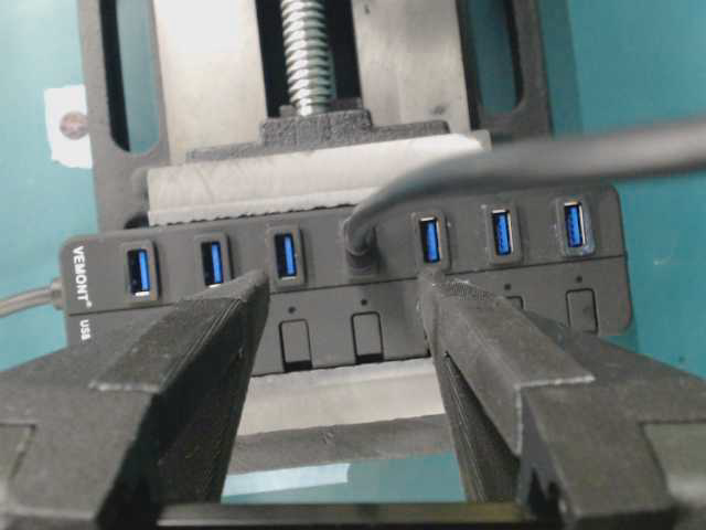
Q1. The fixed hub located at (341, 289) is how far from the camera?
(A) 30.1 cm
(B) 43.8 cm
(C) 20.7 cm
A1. C

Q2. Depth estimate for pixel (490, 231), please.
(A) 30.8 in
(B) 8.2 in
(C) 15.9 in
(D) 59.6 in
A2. B

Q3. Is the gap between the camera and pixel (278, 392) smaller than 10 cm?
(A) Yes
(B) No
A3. B

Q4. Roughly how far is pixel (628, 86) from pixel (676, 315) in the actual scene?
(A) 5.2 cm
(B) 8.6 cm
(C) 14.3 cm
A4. B

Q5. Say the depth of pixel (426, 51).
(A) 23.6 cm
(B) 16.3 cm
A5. A

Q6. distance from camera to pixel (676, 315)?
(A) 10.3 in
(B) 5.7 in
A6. A

